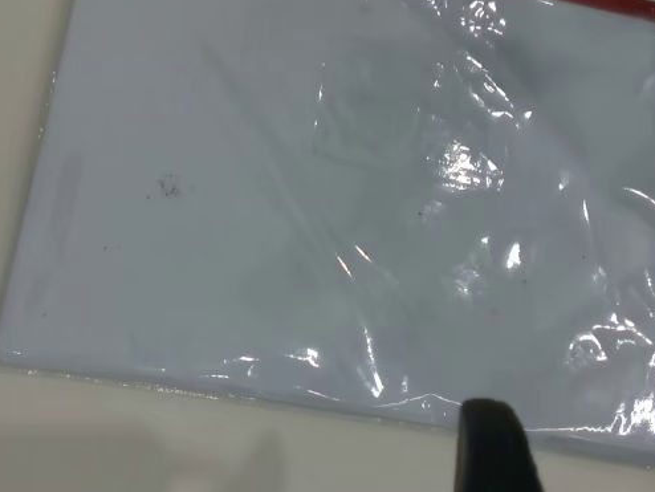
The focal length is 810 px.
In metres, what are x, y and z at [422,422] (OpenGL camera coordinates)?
(0.042, -0.078, -0.353)

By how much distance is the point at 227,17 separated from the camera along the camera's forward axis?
0.37m

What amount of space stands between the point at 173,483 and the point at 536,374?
0.542ft

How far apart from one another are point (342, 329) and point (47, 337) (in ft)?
0.39

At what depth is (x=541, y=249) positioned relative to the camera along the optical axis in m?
0.37

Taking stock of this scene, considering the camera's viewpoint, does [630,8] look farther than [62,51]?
Yes

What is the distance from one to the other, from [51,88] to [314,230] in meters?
0.12

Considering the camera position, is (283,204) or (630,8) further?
(630,8)

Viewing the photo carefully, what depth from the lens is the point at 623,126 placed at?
0.40m

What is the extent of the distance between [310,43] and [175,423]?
0.18 meters

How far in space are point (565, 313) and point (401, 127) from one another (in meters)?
0.11

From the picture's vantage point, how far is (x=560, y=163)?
384 millimetres

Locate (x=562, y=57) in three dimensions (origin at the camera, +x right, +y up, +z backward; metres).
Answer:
(0.114, 0.091, -0.395)

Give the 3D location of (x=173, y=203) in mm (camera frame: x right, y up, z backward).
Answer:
(-66, 18, -349)

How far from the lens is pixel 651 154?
1.300 feet

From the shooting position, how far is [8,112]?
1.123ft

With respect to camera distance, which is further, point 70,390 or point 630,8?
point 630,8

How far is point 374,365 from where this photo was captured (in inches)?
13.77

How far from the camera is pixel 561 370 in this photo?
14.44 inches

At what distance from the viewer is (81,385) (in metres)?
0.32

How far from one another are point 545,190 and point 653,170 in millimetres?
59
